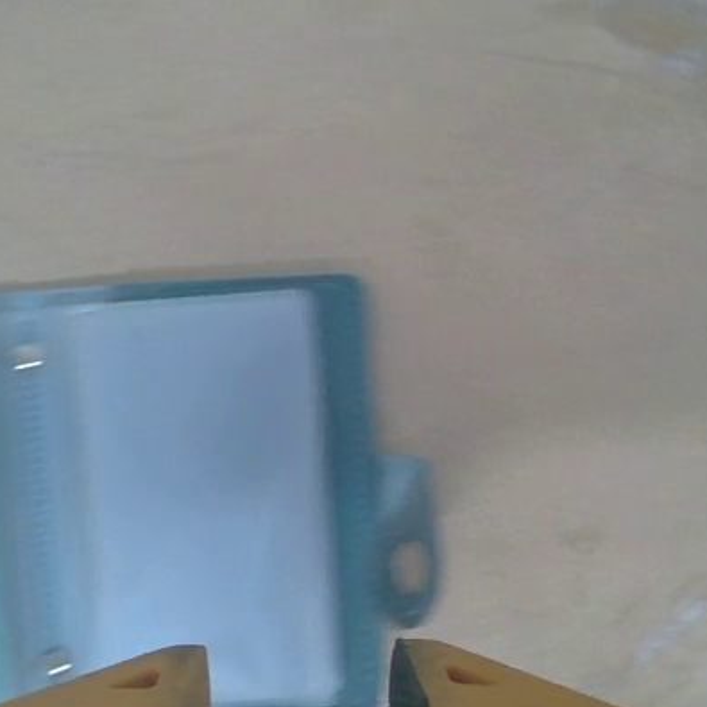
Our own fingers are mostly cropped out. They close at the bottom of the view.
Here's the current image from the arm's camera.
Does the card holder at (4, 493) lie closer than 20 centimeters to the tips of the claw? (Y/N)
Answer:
Y.
